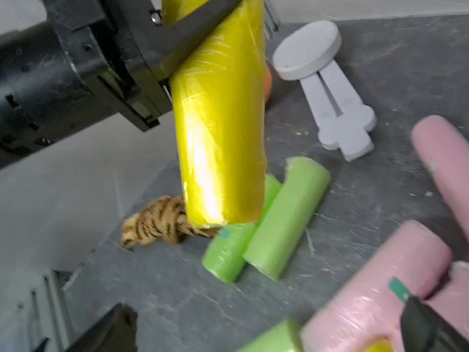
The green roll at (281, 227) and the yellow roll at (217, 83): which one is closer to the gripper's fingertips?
the yellow roll

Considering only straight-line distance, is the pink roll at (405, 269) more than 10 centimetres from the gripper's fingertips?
yes

